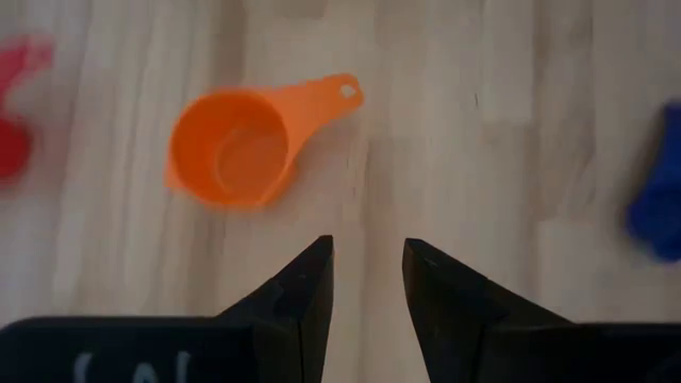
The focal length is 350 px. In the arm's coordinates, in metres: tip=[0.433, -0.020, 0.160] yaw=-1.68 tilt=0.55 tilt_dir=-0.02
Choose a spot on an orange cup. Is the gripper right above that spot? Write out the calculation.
Orange cup: pixel (245, 129)
Where the gripper would land: (369, 262)
Error right in the image ≈ -0.098 m
Error up in the image ≈ 0.106 m
Image right, in the arm's axes = (cos(yaw), sin(yaw)) = (cos(-1.68), sin(-1.68)) = (-0.109, -0.994)
Image up, in the arm's axes = (-sin(yaw), cos(yaw)) = (0.994, -0.109)
Move = error right × image right + error up × image up = -0.098 × (-0.109, -0.994) + 0.106 × (0.994, -0.109) = (0.116, 0.086) m
Goal = tip + move = (0.433, -0.020) + (0.116, 0.086) = (0.549, 0.066) m
Length of the move = √(0.116² + 0.086²) = 0.144 m
Lined up (within 0.02 m)? 0.144 ≥ 0.02, so no
